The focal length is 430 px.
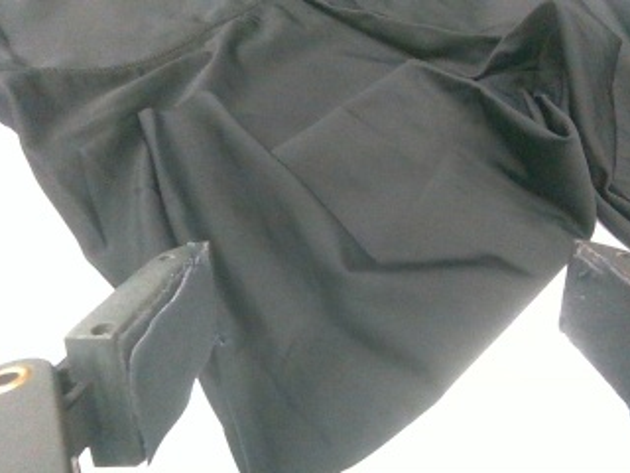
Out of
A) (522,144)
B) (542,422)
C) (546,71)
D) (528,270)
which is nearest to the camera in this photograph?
(542,422)

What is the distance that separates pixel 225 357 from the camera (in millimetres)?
154

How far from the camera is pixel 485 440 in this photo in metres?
0.142

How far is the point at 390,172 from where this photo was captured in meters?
0.195

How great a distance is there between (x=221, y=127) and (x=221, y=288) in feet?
0.276

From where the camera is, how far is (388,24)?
248mm

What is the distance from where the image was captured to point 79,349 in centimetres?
6.1

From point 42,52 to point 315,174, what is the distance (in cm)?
16.6

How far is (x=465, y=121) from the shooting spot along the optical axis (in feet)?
0.697

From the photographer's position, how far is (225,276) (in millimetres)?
170

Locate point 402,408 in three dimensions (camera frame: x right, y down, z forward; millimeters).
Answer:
(30, 59, 144)

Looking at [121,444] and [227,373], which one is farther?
[227,373]

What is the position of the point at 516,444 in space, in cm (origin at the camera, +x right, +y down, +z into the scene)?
(6.9, 7.2, 14.1)

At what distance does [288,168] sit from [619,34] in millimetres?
226

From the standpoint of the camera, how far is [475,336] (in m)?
0.157

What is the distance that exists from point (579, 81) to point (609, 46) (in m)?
0.043

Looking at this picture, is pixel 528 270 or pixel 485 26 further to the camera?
pixel 485 26

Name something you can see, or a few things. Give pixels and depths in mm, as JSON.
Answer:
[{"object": "cloth", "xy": [373, 198], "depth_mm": 188}]
